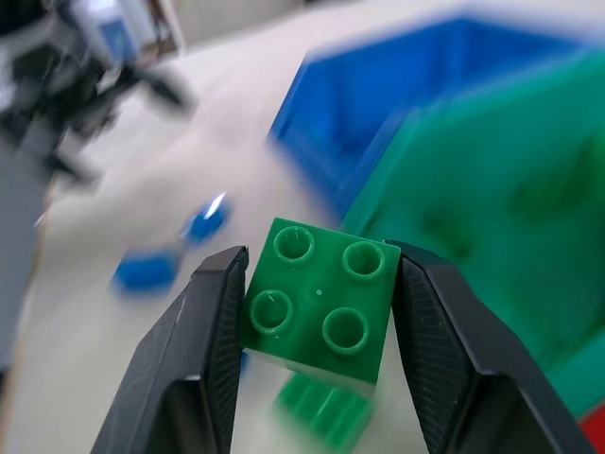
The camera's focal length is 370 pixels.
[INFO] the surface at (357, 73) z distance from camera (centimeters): 27.4
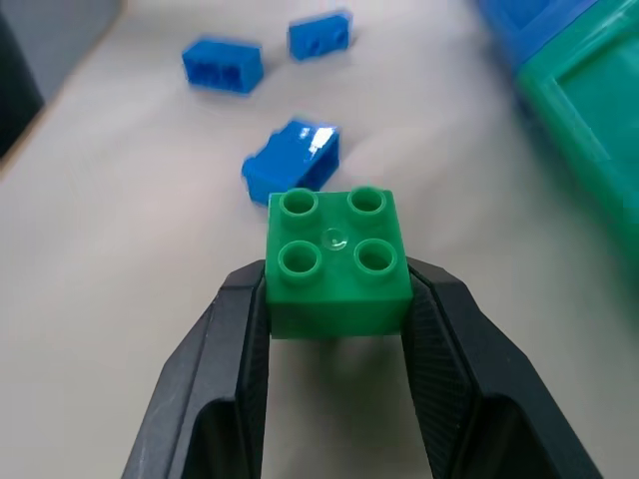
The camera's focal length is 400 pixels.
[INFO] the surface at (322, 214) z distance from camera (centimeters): 9.3
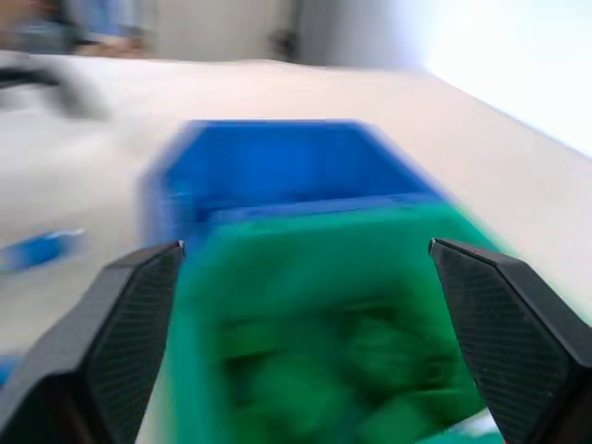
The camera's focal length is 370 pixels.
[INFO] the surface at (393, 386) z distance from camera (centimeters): 18.7
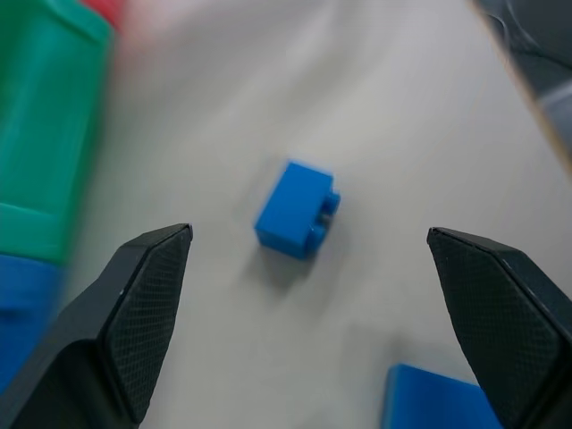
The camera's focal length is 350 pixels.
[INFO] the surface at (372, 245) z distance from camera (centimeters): 13.6
